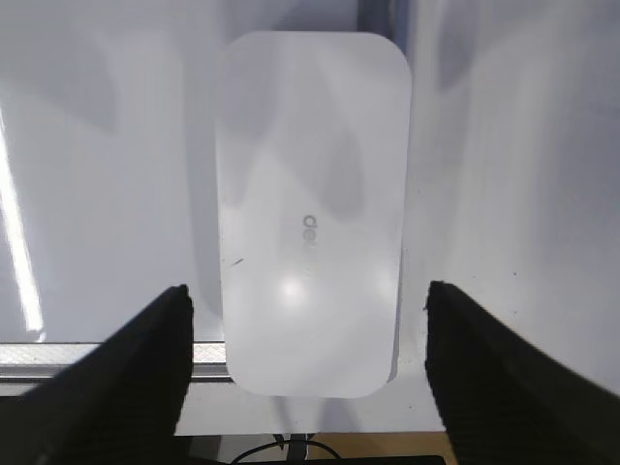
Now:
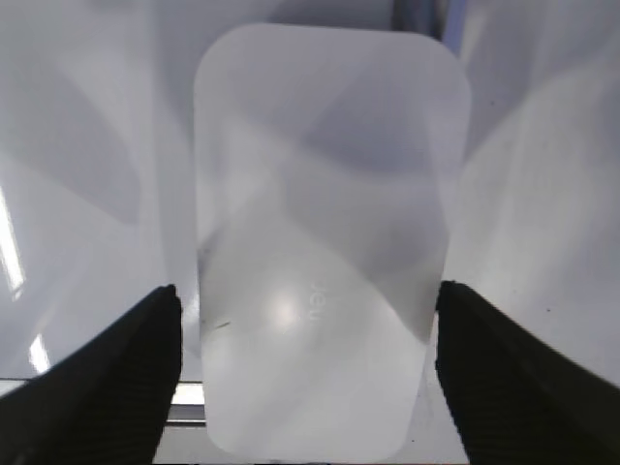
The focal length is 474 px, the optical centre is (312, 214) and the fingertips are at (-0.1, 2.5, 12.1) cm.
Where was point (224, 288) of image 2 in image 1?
[237, 230]
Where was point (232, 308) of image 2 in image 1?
[244, 248]
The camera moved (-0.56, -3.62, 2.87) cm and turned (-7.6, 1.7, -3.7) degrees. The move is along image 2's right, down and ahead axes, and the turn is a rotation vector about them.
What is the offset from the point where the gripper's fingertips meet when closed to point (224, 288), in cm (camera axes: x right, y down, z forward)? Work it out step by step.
Match in image 1: (237, 230)
Lens distortion: small
Without the rotation = (237, 230) rotated by (7.6, -1.7, 3.7) degrees = (223, 162)
Parallax in y = 162 − 288 = -126 px
Pixels from centre = 162 − 214 = -52 px
Depth = (focal length × move down − pixels from centre × move ahead) / parallax = (474 × (-3.62) − (-52) × 2.87) / (-126) = (-1715.88 − (-149.24)) / (-126) = -1566.64 / (-126) = 12.4 cm
Right of the camera = (x − centre x) × depth / focal length = (224 − 312) × 12.4 / 474 = -2.3 cm
Down from the camera = (y − centre y) × depth / focal length = (288 − 214) × 12.4 / 474 = 1.9 cm
From the fingertips = (right, down, depth) − fingertips = (-2.3, 1.9, 12.4) − (-0.1, 2.5, 12.1) = (-2.2, -0.6, 0.3) cm
Between the fingers? maybe
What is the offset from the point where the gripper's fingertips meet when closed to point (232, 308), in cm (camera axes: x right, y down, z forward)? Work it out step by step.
Match in image 1: (244, 248)
Lens distortion: small
Without the rotation = (244, 248) rotated by (7.6, -1.7, 3.7) degrees = (230, 180)
Parallax in y = 180 − 308 = -128 px
Pixels from centre = 180 − 214 = -34 px
Depth = (focal length × move down − pixels from centre × move ahead) / parallax = (474 × (-3.62) − (-34) × 2.87) / (-128) = (-1715.88 − (-97.58)) / (-128) = -1618.3 / (-128) = 12.6 cm
Right of the camera = (x − centre x) × depth / focal length = (232 − 312) × 12.6 / 474 = -2.1 cm
Down from the camera = (y − centre y) × depth / focal length = (308 − 214) × 12.6 / 474 = 2.5 cm
From the fingertips = (right, down, depth) − fingertips = (-2.1, 2.5, 12.6) − (-0.1, 2.5, 12.1) = (-2.0, 0.0, 0.5) cm
Between the fingers? maybe
